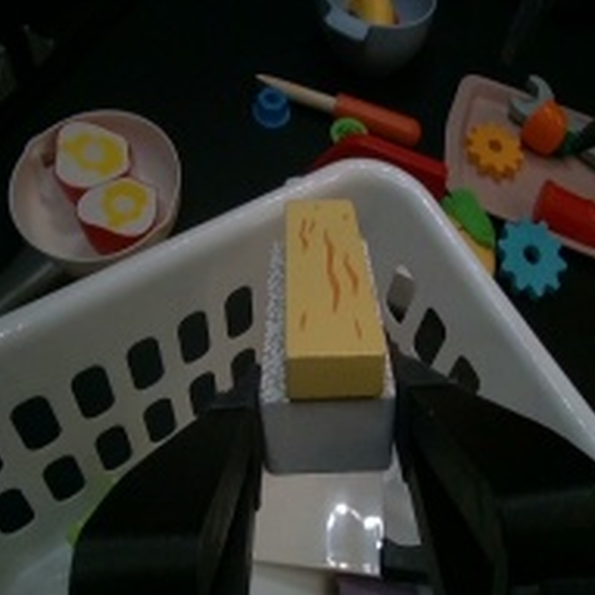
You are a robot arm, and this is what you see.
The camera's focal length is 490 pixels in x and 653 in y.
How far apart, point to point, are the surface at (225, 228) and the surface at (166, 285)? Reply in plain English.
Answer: That's roughly 3.4 centimeters.
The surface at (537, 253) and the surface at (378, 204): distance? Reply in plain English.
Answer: That's roughly 21.4 centimeters.
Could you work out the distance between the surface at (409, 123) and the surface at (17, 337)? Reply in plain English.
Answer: Just about 36.6 centimeters.
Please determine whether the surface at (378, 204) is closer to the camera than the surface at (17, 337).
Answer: No
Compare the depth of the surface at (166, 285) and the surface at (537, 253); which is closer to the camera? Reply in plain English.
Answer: The surface at (166, 285), I think.
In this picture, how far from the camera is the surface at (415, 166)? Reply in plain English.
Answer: Estimated at 33.4 centimeters.
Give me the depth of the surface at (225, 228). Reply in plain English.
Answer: Its depth is about 23.3 centimeters.
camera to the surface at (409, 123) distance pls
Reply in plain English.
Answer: About 45.9 centimeters.
